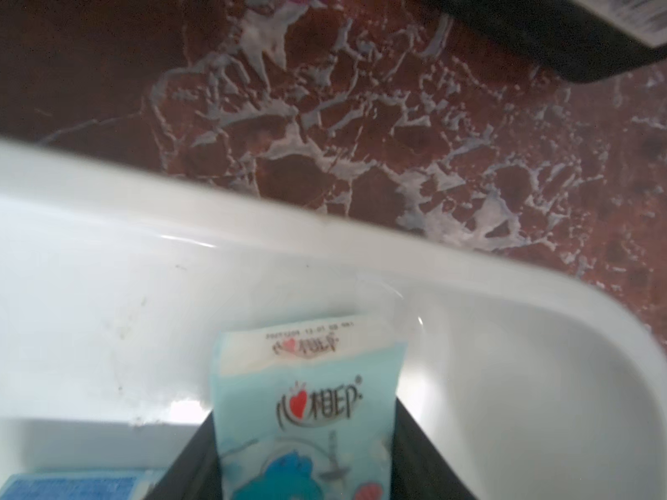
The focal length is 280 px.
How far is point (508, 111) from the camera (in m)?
0.107
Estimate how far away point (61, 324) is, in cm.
9.1
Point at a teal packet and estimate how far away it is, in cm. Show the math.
Position in the image: (290, 407)
Edges: (213, 407), (394, 407)
Apparent span = 394 - 213 = 181 px
Physical span ~ 4.4 cm
Depth = focal length * physical span / apparent span = 280 * 4.4 / 181 = 6.8 cm
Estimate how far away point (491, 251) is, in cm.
11.4
